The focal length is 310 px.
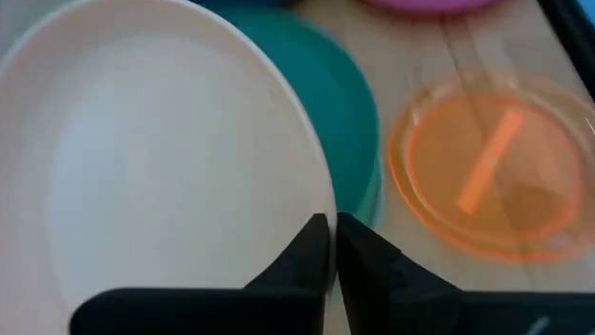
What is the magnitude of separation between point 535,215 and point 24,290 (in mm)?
313

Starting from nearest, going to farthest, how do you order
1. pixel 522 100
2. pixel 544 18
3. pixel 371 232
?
pixel 371 232, pixel 522 100, pixel 544 18

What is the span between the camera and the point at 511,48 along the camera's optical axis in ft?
0.931

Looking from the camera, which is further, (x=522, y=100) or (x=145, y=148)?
(x=522, y=100)

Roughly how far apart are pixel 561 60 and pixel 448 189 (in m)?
0.165

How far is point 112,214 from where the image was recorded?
0.148m

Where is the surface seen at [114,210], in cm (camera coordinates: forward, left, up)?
(14.7, 8.8, -2.0)

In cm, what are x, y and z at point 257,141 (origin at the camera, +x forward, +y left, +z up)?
(12.5, 1.6, 1.1)

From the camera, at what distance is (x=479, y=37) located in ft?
0.966

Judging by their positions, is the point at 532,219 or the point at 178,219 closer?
the point at 178,219

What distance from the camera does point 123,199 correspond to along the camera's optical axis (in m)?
0.146

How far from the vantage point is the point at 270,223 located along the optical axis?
0.124 m

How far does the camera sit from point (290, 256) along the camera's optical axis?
0.235ft

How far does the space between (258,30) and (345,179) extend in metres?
0.163

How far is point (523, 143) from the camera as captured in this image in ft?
0.800

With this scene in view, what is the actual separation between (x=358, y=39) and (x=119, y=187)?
0.873 feet

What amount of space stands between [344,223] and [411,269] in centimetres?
3.1

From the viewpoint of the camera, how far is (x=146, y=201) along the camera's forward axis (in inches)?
5.67

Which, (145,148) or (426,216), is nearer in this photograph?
(145,148)

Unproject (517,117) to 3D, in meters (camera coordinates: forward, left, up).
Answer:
(0.254, -0.182, 0.042)

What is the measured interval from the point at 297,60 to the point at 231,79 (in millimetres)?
156

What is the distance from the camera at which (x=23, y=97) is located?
145 millimetres

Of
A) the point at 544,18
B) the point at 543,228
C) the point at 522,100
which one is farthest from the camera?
the point at 544,18
